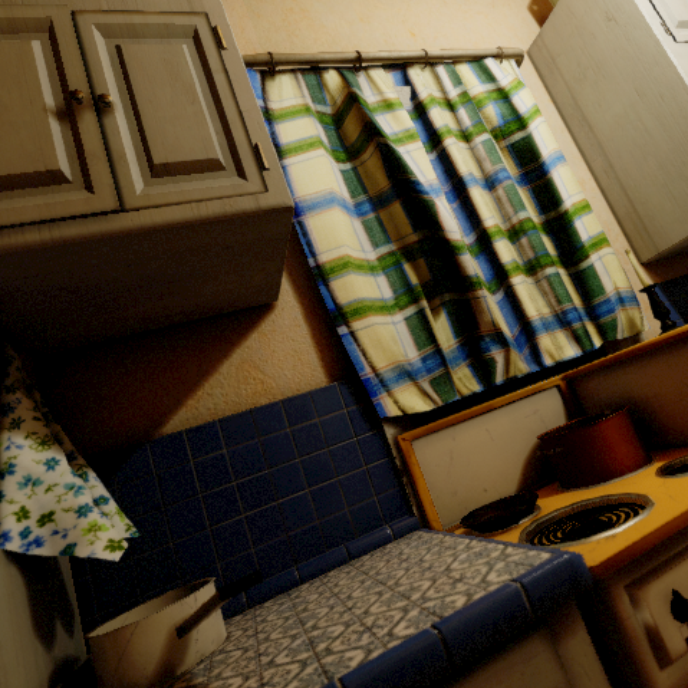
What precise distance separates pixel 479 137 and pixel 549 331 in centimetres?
78

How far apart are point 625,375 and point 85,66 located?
1467mm

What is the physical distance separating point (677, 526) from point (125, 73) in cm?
131

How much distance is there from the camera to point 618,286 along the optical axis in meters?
1.58

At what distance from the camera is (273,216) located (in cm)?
93

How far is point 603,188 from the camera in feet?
5.96

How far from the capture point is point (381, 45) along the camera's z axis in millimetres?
1824

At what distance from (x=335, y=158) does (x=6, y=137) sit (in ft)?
3.11

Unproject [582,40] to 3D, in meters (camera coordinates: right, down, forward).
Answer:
(0.96, -1.22, 1.73)

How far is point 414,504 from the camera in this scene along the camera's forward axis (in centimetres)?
124

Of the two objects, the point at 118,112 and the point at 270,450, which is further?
the point at 270,450

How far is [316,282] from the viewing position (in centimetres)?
137

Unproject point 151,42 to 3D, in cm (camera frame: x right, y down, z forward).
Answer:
(-40, -64, 100)

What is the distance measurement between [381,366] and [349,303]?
0.21 metres

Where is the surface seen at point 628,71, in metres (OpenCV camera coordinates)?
(1.06, -1.02, 1.59)

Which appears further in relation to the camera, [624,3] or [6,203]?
[624,3]

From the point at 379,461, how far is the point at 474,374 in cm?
39

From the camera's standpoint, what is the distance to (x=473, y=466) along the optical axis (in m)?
1.30

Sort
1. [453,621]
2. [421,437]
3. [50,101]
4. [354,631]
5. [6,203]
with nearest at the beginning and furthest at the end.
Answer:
1. [453,621]
2. [354,631]
3. [6,203]
4. [50,101]
5. [421,437]

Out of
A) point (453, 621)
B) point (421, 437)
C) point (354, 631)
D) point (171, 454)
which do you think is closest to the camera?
point (453, 621)

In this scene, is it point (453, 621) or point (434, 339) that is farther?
point (434, 339)

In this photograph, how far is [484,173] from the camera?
5.43 feet

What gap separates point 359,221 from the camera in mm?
1517
